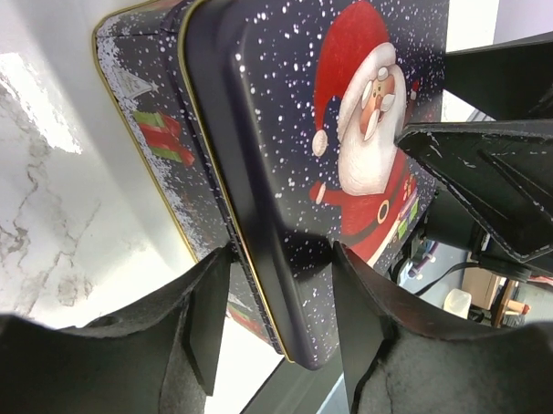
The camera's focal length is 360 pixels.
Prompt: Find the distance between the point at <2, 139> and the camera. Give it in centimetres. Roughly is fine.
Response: roughly 11 cm

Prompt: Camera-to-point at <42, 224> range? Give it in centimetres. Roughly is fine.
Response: roughly 12 cm

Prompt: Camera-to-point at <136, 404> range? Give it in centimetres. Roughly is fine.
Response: roughly 6 cm

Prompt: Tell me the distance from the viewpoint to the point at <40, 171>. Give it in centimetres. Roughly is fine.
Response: roughly 12 cm

